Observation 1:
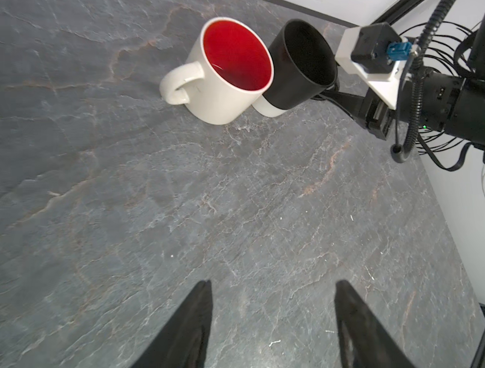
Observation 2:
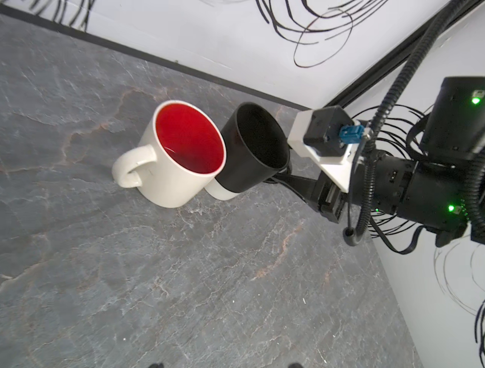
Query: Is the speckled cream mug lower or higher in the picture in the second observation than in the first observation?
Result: lower
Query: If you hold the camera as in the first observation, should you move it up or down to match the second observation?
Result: up
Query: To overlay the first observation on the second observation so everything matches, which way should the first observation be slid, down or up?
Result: down
